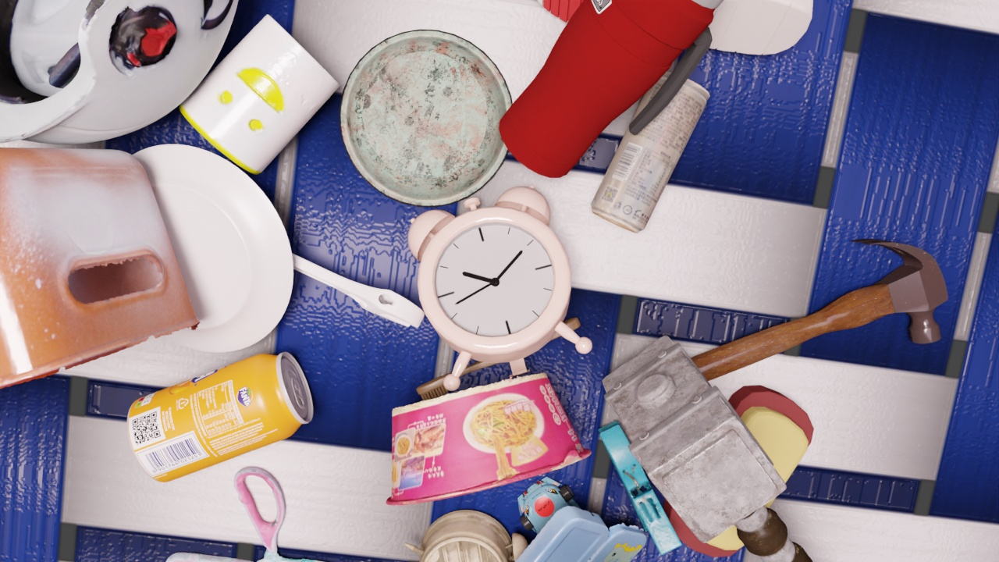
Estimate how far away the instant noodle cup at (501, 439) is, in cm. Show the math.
Edges: (387, 502), (590, 452)
Physical size across the view ≈ 17.9 cm
Apparent size = √((590 − 387)² + (502 − 452)²) = 209 px
Focal length ≈ 720 px
Distance = focal length × physical size / apparent size = 720 × 17.9 / 209 = 61.7 cm
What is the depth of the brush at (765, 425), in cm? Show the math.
Edges: (786, 396), (690, 548)
Physical size across the view ≈ 17.3 cm
Apparent size = √((786 − 690)² + (548 − 396)²) = 180 px
Distance = focal length × physical size / apparent size = 720 × 17.3 / 180 = 69.2 cm
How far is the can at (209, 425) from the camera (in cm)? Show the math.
Edges: (132, 447), (308, 382)
Physical size across the view ≈ 16.6 cm
Apparent size = √((308 − 132)² + (447 − 382)²) = 188 px
Distance = focal length × physical size / apparent size = 720 × 16.6 / 188 = 63.6 cm
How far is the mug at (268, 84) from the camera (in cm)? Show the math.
Edges: (302, 47), (212, 146)
Physical size across the view ≈ 11.3 cm
Apparent size = √((302 − 212)² + (146 − 47)²) = 134 px
Distance = focal length × physical size / apparent size = 720 × 11.3 / 134 = 60.7 cm
